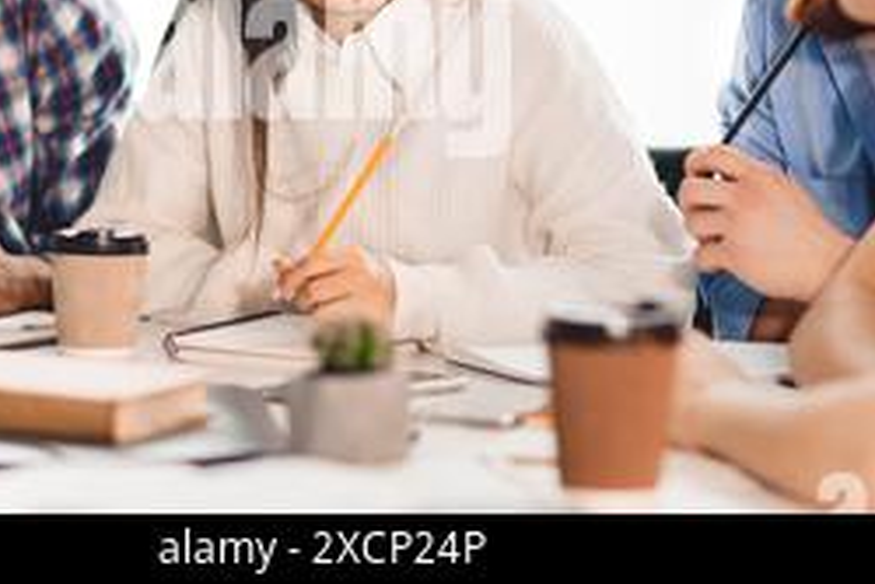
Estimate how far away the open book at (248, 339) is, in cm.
302.1
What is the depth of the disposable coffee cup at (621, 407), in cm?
254.7
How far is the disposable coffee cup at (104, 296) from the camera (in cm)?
303.8
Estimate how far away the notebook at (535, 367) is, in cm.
299.8
